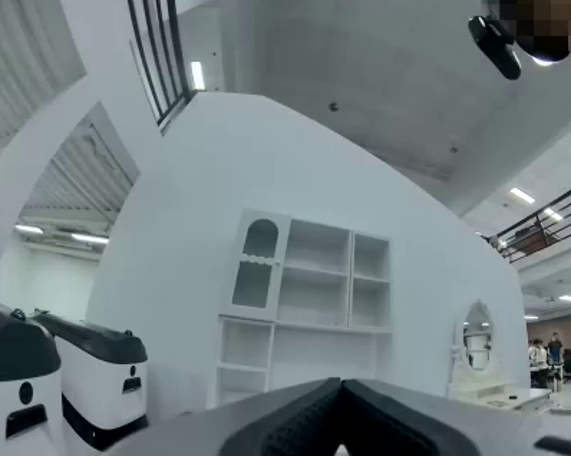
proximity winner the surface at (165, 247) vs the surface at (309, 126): The surface at (165, 247).
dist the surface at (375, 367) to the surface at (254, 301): 0.91 m.
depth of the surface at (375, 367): 1.14 m.
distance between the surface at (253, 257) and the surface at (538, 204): 7.51 m.
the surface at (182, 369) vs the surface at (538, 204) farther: The surface at (538, 204).
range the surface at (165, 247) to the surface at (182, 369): 0.82 m.
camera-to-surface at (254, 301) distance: 1.11 m.
